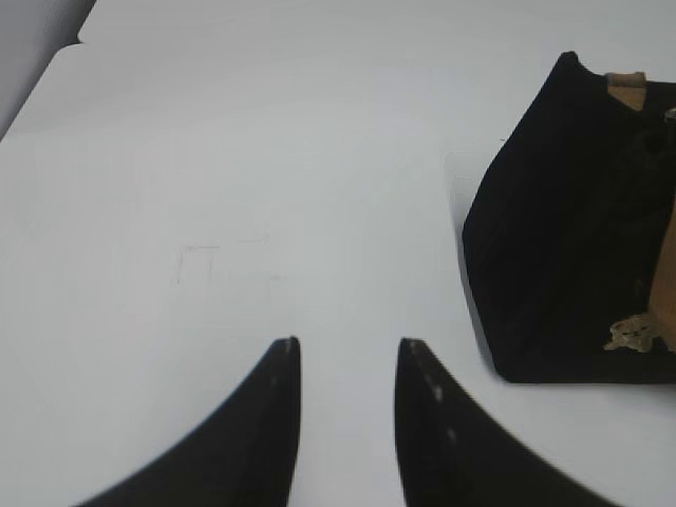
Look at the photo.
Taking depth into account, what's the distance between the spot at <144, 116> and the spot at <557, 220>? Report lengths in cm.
47 centimeters
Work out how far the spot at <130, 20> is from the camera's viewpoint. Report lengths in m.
0.76 meters
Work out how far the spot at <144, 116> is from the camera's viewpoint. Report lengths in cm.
61 centimeters
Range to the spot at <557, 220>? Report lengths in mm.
338 millimeters
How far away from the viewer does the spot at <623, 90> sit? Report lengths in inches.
14 inches
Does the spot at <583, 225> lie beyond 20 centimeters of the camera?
yes
